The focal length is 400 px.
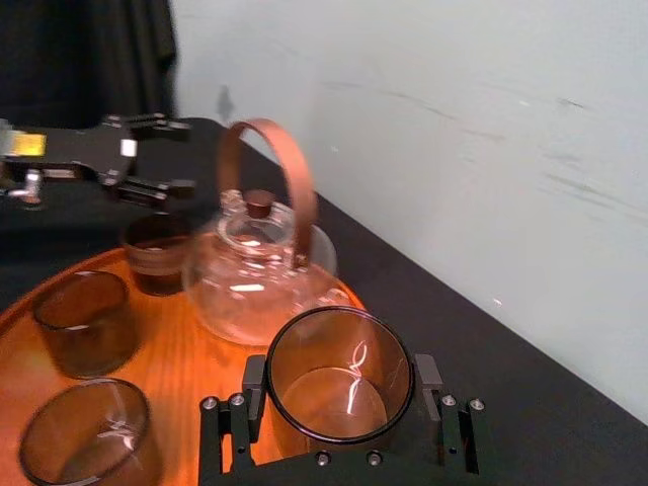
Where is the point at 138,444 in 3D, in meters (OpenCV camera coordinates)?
(-0.105, 0.110, 0.221)

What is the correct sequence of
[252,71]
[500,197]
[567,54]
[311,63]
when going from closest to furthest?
1. [567,54]
2. [500,197]
3. [311,63]
4. [252,71]

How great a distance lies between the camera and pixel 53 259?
1.428ft

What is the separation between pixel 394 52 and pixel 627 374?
385 mm

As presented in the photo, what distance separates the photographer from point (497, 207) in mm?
391

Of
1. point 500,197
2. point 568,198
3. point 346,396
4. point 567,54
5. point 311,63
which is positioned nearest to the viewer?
point 346,396

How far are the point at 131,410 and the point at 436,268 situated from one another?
350 mm

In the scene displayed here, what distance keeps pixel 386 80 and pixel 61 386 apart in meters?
0.434

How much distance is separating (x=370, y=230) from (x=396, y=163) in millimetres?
104

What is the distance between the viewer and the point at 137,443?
0.727 feet

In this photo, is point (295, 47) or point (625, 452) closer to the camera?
point (625, 452)

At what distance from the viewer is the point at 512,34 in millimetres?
333

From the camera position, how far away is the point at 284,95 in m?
0.626

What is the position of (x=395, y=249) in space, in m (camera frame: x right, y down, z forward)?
(0.089, 0.001, 0.514)

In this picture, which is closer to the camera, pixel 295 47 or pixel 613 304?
pixel 613 304

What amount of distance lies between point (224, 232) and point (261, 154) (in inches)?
16.27

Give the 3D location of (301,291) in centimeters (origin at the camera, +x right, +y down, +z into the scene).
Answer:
(-2.1, 3.5, 33.0)

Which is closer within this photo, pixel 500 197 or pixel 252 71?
pixel 500 197

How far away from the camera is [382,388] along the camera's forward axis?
201mm

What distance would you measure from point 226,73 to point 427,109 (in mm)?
490

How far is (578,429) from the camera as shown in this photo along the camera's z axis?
32.3cm

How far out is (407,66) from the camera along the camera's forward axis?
1.397 feet

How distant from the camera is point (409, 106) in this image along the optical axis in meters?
0.440
